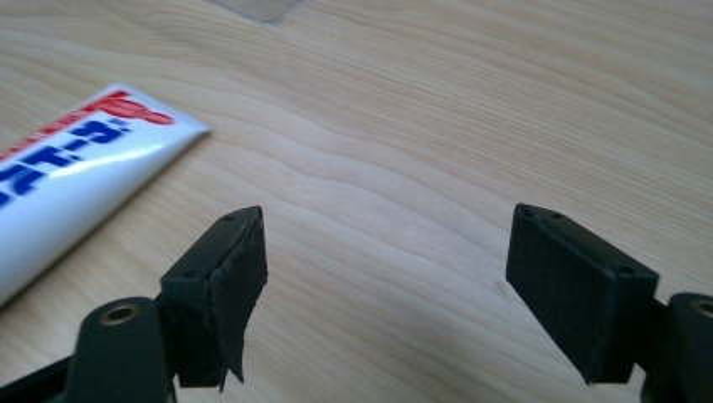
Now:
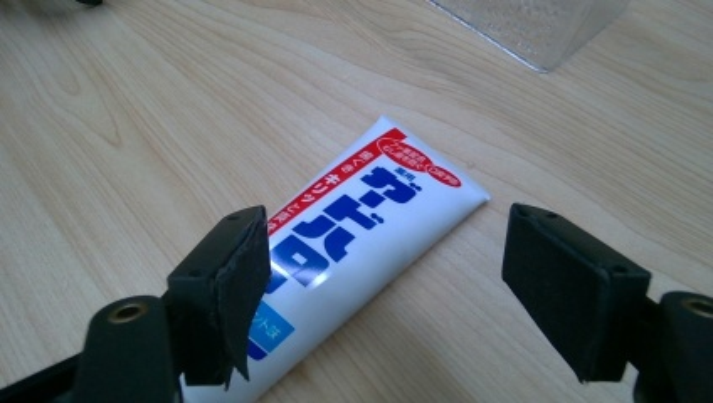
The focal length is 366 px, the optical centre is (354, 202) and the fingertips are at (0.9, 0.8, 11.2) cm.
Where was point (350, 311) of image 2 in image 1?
[60, 242]
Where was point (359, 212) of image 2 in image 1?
[56, 156]
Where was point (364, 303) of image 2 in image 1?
[77, 233]
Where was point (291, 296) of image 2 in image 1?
out of view
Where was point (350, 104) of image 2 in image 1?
[98, 83]
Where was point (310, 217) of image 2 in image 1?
[5, 167]
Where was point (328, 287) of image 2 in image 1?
[18, 219]
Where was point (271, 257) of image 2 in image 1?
out of view
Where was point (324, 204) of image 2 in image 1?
[24, 155]
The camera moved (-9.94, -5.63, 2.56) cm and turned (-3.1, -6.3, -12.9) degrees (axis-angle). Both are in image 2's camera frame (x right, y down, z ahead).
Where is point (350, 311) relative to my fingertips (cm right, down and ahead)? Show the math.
Match in image 1: (60, 242)
Lens distortion: small
With the camera's turn undone = (60, 242) rotated by (3.1, 6.3, 12.9) degrees = (122, 163)
Disparity in x = 122 - 350 = -228 px
Pixels from centre = 122 - 354 = -232 px
Depth = (focal length * move right - pixels from centre * move ahead) / disparity = (366 * (-9.94) - (-232) * 2.56) / (-228) = (-3638.04 - (-593.92)) / (-228) = -3044.12 / (-228) = 13.4 cm
Right of the camera = (x - centre x) * depth / focal length = (350 - 354) * 13.4 / 366 = -0.1 cm
Down from the camera = (y - centre y) * depth / focal length = (311 - 202) * 13.4 / 366 = 4.0 cm
From the fingertips = (right, down, depth) - fingertips = (-0.1, 4.0, 13.4) - (0.9, 0.8, 11.2) = (-1.0, 3.2, 2.2) cm
Is that point where the fingertips would close? no
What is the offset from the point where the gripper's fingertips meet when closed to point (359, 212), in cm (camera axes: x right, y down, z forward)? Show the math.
Match in image 1: (56, 156)
Lens distortion: small
With the camera's turn undone = (56, 156) rotated by (3.1, 6.3, 12.9) degrees = (132, 83)
Disparity in x = 132 - 359 = -227 px
Pixels from centre = 132 - 354 = -222 px
Depth = (focal length * move right - pixels from centre * move ahead) / disparity = (366 * (-9.94) - (-222) * 2.56) / (-227) = (-3638.04 - (-568.32)) / (-227) = -3069.72 / (-227) = 13.5 cm
Right of the camera = (x - centre x) * depth / focal length = (359 - 354) * 13.5 / 366 = 0.2 cm
Down from the camera = (y - centre y) * depth / focal length = (212 - 202) * 13.5 / 366 = 0.4 cm
From the fingertips = (right, down, depth) - fingertips = (0.2, 0.4, 13.5) - (0.9, 0.8, 11.2) = (-0.7, -0.4, 2.3) cm
Is that point where the fingertips would close? no
